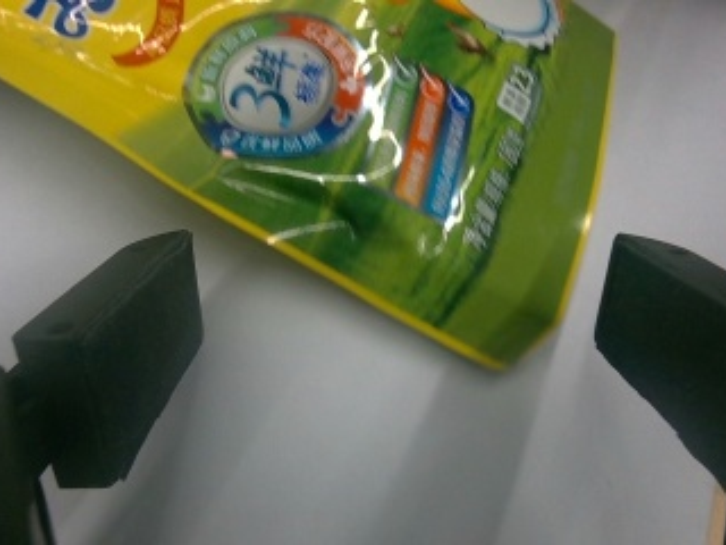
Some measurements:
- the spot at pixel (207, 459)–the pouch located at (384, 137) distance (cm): 7.3
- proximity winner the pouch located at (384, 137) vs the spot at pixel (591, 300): pouch located at (384, 137)
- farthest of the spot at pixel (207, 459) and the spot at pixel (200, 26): spot at pixel (200, 26)
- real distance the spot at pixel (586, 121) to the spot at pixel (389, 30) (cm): 5.6
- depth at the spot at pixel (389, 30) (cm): 11.6
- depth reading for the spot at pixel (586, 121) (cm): 12.7
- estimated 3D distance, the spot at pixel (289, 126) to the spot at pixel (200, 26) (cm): 3.5
